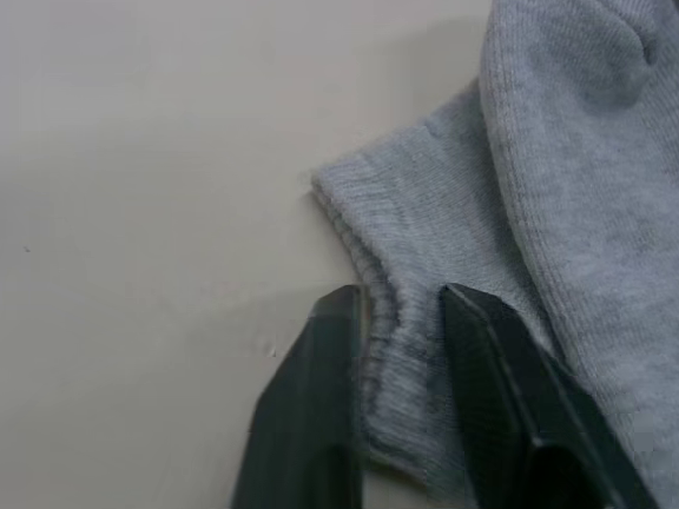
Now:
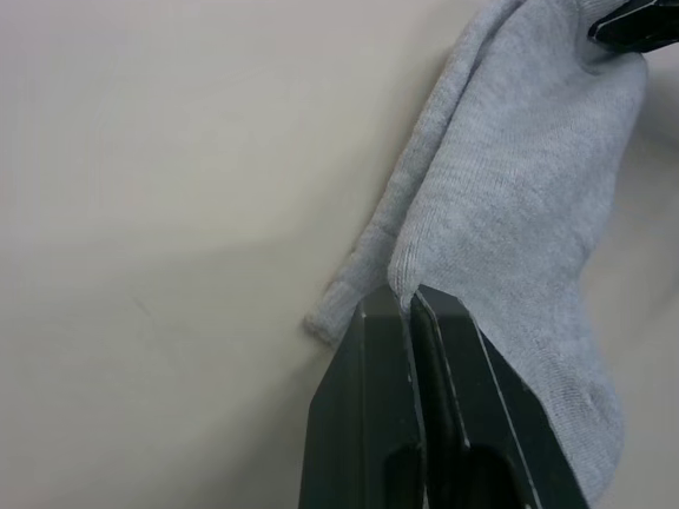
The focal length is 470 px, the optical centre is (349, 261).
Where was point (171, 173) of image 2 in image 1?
[199, 199]
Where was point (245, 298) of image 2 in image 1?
[282, 302]
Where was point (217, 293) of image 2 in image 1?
[253, 302]
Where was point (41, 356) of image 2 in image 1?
[93, 381]
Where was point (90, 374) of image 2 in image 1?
[137, 393]
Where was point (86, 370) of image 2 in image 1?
[133, 390]
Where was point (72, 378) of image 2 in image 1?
[121, 399]
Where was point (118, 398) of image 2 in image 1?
[164, 415]
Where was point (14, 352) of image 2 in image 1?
[69, 380]
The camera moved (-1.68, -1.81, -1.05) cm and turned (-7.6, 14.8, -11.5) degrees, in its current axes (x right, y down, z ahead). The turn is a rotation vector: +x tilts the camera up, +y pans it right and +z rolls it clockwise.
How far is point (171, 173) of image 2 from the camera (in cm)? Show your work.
In image 1: (199, 199)
Lens distortion: small
With the camera's turn undone = (199, 199) rotated by (7.6, -14.8, 11.5) degrees = (68, 75)
Parallax in x = 68 − 171 = -103 px
Pixels from centre = 68 − 349 = -281 px
Depth = (focal length × move right − pixels from centre × move ahead) / parallax = (470 × (-1.68) − (-281) × (-1.05)) / (-103) = (-789.6 − 295.05) / (-103) = -1084.65 / (-103) = 10.5 cm
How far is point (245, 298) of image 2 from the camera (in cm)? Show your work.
In image 1: (282, 302)
Lens distortion: small
With the camera's turn undone = (282, 302) rotated by (7.6, -14.8, 11.5) degrees = (150, 212)
Parallax in x = 150 − 245 = -95 px
Pixels from centre = 150 − 349 = -199 px
Depth = (focal length × move right − pixels from centre × move ahead) / parallax = (470 × (-1.68) − (-199) × (-1.05)) / (-95) = (-789.6 − 208.95) / (-95) = -998.55 / (-95) = 10.5 cm
